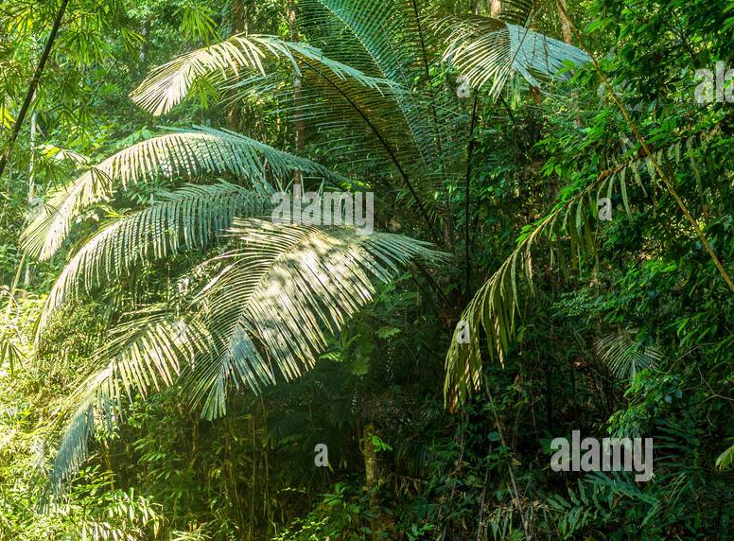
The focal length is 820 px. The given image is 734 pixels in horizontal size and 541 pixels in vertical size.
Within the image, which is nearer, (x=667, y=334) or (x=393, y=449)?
(x=667, y=334)

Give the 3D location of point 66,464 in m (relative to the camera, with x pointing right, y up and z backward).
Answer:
(-1.65, -1.07, -4.46)

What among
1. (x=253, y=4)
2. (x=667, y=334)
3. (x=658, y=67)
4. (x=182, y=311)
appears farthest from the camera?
(x=253, y=4)

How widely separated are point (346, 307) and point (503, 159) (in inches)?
65.2

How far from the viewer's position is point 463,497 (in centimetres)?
520

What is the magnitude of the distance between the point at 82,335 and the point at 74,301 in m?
0.27

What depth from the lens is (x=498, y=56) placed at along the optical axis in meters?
4.13

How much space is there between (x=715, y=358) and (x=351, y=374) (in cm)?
257

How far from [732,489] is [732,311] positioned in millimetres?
1748

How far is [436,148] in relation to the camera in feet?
18.1

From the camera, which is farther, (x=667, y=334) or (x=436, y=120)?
(x=436, y=120)

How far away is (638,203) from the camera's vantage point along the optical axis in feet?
11.2

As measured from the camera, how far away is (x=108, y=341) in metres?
5.47

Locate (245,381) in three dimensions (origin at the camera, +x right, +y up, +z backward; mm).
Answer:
(-677, -616, -4542)

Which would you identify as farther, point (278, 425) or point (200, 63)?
point (278, 425)

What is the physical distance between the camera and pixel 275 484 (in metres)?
5.76

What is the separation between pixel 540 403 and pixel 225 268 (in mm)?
2250

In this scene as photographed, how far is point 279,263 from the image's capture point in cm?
464

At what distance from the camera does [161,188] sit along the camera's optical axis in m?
5.83

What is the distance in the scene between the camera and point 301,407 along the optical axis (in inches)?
228

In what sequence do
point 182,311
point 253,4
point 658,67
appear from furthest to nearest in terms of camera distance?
point 253,4, point 182,311, point 658,67

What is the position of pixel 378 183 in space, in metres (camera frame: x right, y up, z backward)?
(0.08, 0.64, -5.99)

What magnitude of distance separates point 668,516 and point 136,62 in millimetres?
5283
